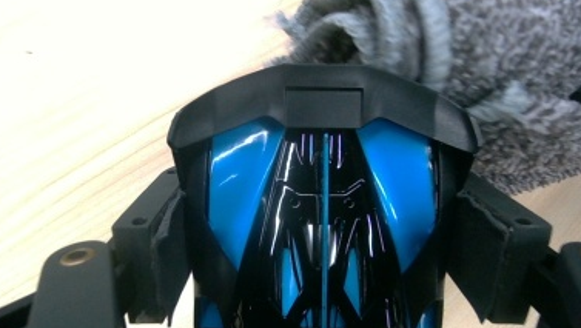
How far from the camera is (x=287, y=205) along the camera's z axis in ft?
0.243

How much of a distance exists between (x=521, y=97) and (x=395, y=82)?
0.136 ft

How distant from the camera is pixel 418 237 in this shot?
0.248 feet

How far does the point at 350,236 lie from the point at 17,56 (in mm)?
255

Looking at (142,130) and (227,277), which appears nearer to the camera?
(227,277)

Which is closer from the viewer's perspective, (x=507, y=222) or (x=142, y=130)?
(x=507, y=222)

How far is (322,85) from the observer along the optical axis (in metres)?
0.069

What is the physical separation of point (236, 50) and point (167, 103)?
0.213 feet

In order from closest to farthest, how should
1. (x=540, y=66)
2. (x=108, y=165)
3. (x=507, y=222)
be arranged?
(x=507, y=222) < (x=540, y=66) < (x=108, y=165)

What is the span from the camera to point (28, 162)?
0.184 m

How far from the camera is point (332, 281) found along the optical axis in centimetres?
7.5

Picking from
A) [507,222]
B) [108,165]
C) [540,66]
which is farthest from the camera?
[108,165]

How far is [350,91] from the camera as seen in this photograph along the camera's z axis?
6.9 centimetres

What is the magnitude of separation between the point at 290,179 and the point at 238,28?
0.681 feet

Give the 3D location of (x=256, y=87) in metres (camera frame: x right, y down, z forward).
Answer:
(-0.007, -0.016, 0.069)

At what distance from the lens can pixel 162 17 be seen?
244 millimetres

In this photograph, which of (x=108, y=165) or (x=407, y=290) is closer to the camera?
(x=407, y=290)

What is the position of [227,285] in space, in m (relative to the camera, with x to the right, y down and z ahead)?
(-0.014, 0.027, 0.074)

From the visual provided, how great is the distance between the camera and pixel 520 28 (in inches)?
3.57

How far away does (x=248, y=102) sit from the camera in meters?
0.069

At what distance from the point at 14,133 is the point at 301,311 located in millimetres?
208

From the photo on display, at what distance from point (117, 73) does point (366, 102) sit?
20.4cm

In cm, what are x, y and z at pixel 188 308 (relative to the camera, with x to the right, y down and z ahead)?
(-5.0, 7.1, 16.1)
